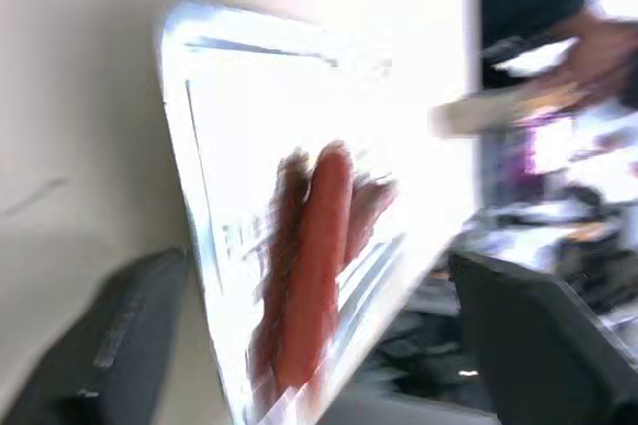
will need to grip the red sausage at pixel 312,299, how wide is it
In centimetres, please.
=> about 1.5 cm
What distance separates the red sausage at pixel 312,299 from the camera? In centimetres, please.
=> about 13.5 cm
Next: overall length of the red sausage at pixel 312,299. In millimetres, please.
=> about 81 mm
